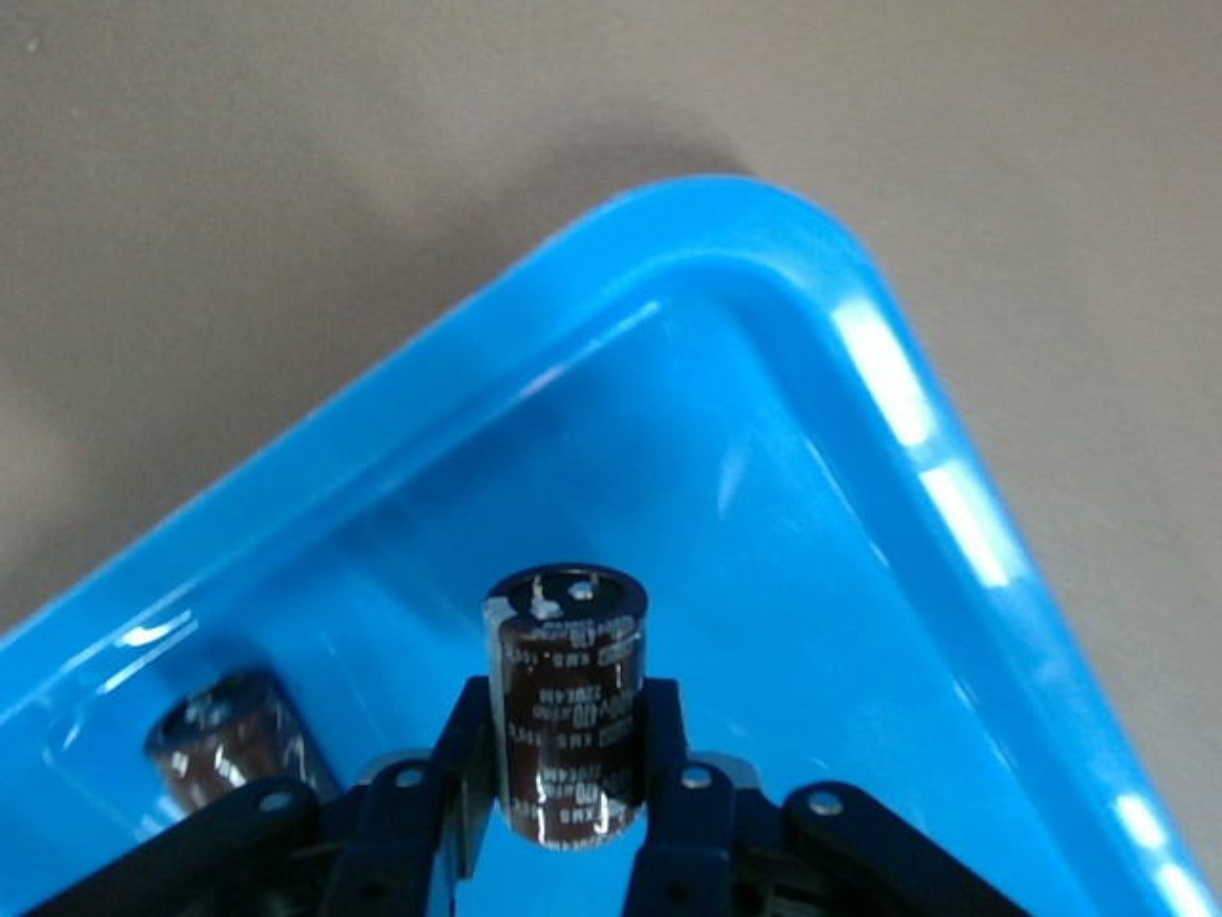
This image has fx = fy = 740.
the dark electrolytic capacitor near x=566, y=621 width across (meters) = 0.026
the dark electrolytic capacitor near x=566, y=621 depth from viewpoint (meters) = 0.126
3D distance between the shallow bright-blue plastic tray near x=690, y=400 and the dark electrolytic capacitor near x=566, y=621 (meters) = 0.059
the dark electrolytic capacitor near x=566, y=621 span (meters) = 0.051
